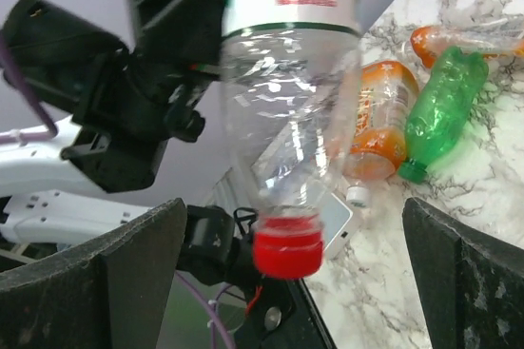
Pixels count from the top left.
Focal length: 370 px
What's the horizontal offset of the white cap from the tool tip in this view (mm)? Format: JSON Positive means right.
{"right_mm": 66}

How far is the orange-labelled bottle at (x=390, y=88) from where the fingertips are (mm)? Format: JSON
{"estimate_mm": 350}

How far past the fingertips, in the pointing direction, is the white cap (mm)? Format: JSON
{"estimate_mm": 167}

